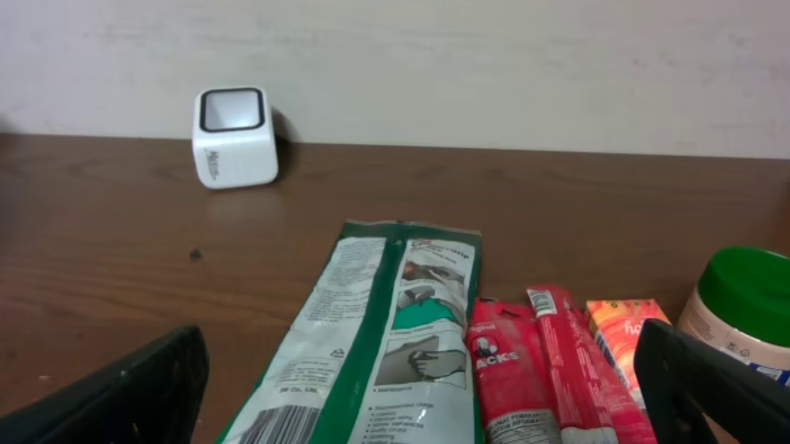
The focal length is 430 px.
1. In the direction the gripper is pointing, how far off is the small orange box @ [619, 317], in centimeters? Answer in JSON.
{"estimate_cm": 16.9}
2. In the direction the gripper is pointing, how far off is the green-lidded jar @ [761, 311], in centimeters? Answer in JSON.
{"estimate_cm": 12.2}
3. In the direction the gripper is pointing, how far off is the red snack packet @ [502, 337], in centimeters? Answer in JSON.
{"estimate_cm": 14.8}
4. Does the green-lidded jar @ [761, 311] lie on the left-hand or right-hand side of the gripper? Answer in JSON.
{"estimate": "right"}
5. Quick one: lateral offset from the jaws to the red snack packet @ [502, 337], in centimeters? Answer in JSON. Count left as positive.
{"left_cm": -5.7}
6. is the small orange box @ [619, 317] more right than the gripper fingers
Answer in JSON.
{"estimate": true}
